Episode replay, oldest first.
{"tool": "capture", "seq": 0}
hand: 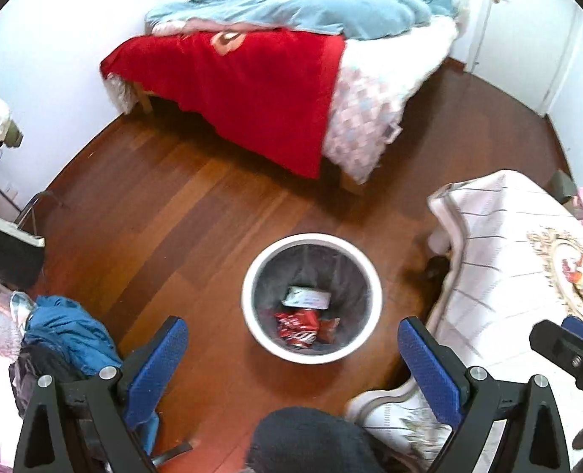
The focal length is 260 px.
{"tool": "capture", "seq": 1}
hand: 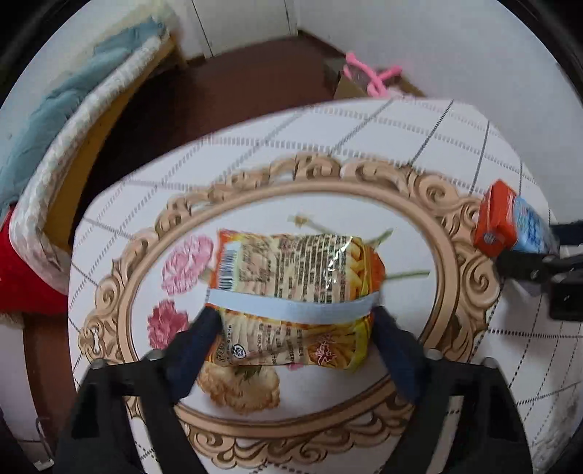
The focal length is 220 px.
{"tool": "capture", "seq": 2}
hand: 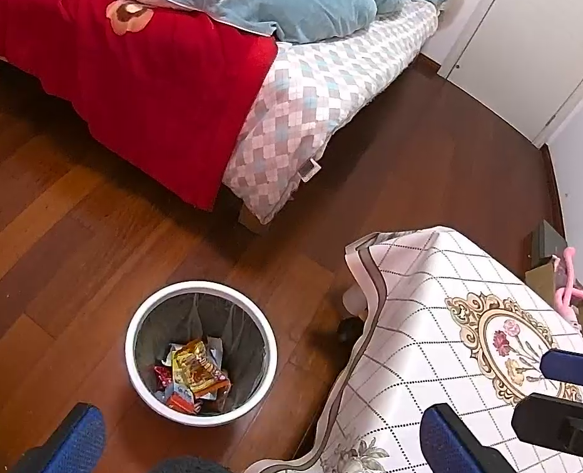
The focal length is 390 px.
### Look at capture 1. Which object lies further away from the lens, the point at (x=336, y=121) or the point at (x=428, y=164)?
The point at (x=336, y=121).

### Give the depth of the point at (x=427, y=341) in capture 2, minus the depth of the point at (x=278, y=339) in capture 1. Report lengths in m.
0.402 m.

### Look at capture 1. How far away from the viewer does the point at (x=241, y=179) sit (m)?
0.162 m.

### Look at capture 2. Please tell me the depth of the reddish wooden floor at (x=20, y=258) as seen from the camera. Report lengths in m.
0.798 m.

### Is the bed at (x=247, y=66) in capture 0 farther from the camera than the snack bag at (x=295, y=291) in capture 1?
Yes.

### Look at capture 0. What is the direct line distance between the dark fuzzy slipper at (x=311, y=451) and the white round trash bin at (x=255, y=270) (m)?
0.323 m.

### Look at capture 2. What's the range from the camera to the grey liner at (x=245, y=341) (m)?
0.667 m.

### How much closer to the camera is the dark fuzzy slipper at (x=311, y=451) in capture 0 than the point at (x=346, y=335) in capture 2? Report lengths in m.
0.740 m.

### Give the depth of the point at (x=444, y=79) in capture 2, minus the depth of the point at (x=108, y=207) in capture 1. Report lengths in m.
2.153 m.

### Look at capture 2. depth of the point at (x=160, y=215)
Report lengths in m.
0.999 m.

